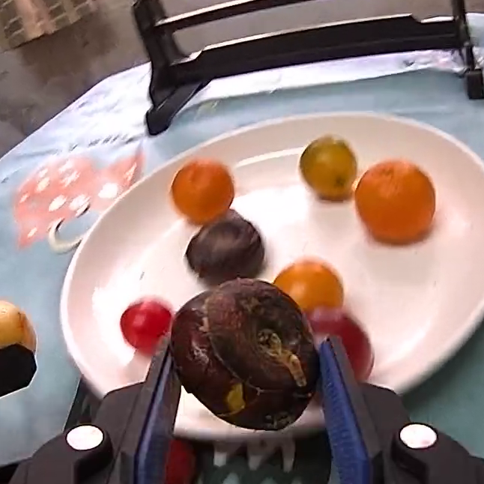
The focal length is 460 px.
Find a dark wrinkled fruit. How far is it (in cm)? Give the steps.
Pixel: (228, 249)
Edge pixels: (194, 273), (258, 232)
Size in the image = √((258 - 194)² + (273 - 232)²) = 76 px
Actual size ≈ 4.2 cm
Distance from the camera = focal length × actual size / size in the image = 460 × 4.2 / 76 = 25.4 cm
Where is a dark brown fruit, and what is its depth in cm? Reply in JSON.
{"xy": [244, 351], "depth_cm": 10.8}
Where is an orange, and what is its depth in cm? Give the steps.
Pixel: (394, 192)
Edge pixels: (394, 159), (394, 244)
Size in the image = 244 - 159 = 85 px
Actual size ≈ 4.6 cm
Distance from the camera = focal length × actual size / size in the image = 460 × 4.6 / 85 = 24.9 cm
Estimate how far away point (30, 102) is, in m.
1.420
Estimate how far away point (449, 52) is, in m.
0.482
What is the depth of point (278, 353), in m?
0.112
